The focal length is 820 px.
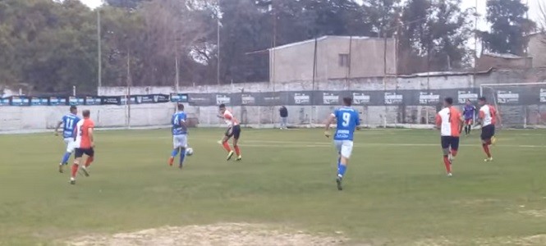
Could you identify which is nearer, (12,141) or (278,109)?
(12,141)

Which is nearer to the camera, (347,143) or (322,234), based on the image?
(322,234)

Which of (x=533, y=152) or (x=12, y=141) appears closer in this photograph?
(x=533, y=152)

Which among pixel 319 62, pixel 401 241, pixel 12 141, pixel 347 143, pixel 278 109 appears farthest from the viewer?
pixel 319 62

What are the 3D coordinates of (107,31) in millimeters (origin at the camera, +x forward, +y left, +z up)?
(79938, 16117, 8897)

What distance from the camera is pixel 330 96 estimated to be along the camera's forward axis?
53.9 metres

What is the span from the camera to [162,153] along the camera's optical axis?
97.5 ft

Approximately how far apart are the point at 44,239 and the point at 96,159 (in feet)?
53.2

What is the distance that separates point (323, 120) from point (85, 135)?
3605 cm

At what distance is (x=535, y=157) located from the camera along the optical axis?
2394cm

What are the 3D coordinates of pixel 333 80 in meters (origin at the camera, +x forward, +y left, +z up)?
(57.19, -4.22, 2.94)

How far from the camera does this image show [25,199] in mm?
15742

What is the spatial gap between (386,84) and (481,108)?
30.1m

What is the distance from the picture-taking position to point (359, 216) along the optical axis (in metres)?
12.9

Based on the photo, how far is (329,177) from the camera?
63.4 feet

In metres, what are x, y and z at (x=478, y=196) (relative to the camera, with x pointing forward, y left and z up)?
(15.14, -3.78, -1.35)

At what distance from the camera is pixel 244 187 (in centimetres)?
1748

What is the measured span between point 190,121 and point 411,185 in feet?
144

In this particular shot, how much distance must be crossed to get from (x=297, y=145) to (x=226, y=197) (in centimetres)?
1798

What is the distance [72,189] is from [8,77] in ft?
196

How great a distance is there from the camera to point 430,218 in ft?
41.0

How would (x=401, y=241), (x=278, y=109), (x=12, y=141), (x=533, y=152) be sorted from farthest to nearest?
1. (x=278, y=109)
2. (x=12, y=141)
3. (x=533, y=152)
4. (x=401, y=241)

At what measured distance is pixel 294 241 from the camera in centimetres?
1077
